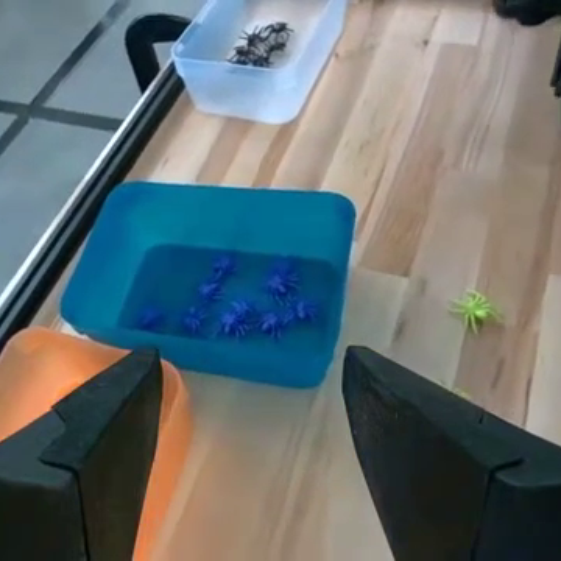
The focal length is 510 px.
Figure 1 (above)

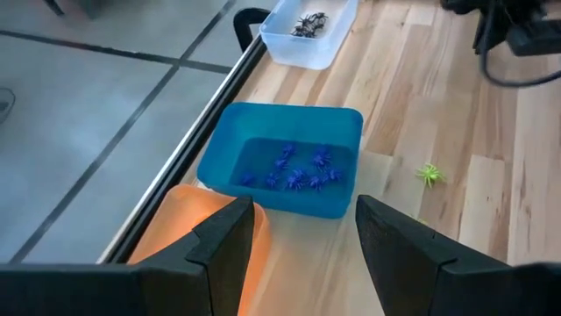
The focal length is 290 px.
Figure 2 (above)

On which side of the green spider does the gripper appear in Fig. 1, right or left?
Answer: left
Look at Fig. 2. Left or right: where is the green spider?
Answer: right
